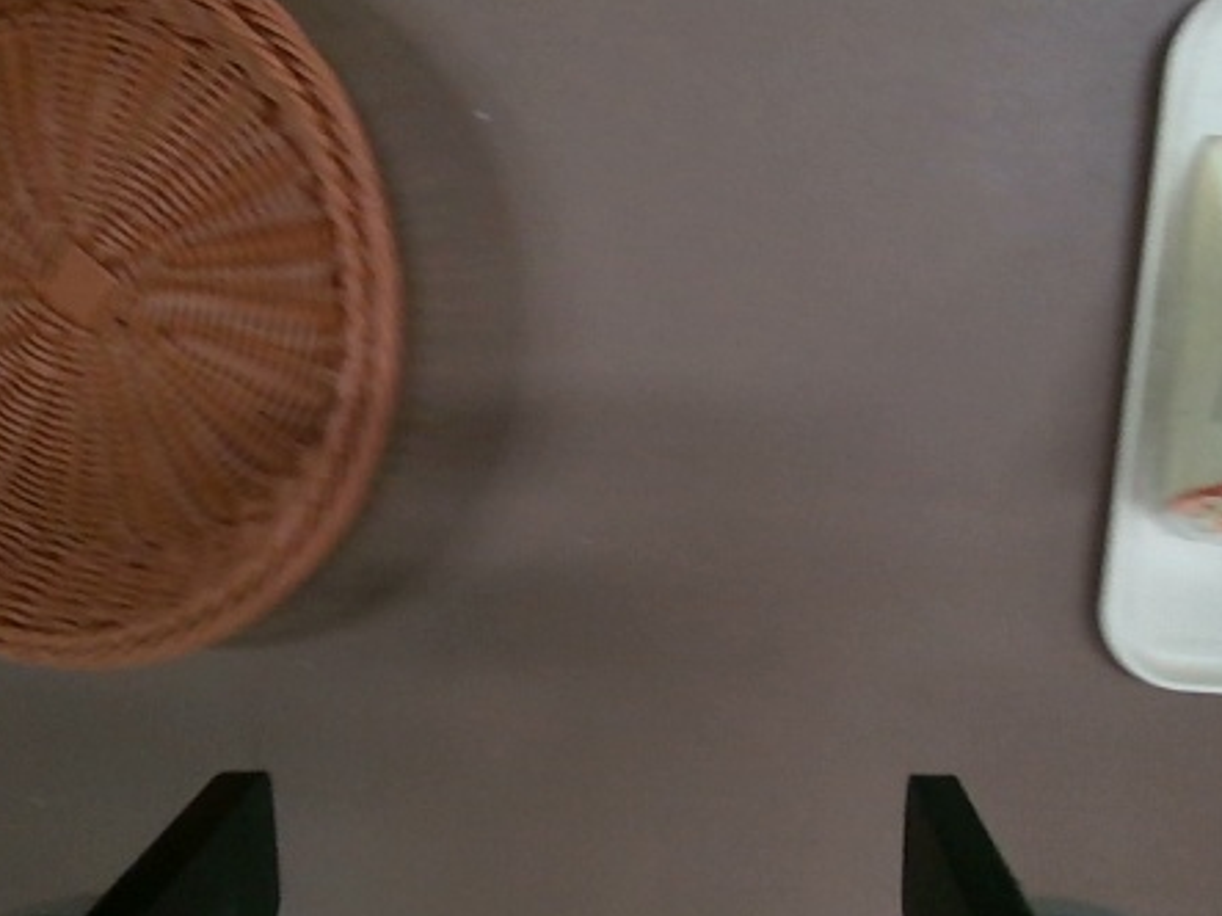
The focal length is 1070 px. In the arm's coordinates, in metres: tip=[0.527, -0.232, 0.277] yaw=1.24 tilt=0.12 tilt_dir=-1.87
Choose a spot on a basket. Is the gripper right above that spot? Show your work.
Basket: at (97, 269)
Going straight down, the gripper lands at: (727, 462)
Gap right in the picture: about -0.252 m
Gap up in the picture: about 0.079 m
Picture right, in the arm's axes = (cos(yaw), sin(yaw)) = (cos(1.24), sin(1.24)) = (0.325, 0.946)
Picture up, in the arm's axes = (-sin(yaw), cos(yaw)) = (-0.946, 0.325)
Move = gap right * picture right + gap up * picture up = -0.252 * (0.325, 0.946) + 0.079 * (-0.946, 0.325) = (-0.157, -0.213) m
New position = tip + move = (0.527, -0.232) + (-0.157, -0.213) = (0.370, -0.445) m
Length of the move = sqrt((-0.157)^2 + (-0.213)^2) = 0.265 m
Lined up (within 0.02 m)? 0.265 >= 0.02, so no
